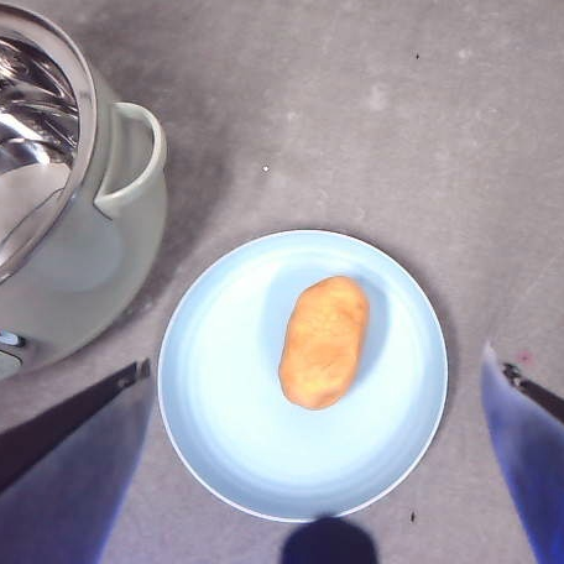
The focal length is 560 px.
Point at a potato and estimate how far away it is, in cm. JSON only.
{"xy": [325, 332], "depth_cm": 35.5}
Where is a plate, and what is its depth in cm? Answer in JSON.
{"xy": [283, 461], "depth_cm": 38.3}
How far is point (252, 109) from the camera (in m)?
0.49
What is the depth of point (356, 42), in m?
0.51
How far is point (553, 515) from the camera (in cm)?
10.1
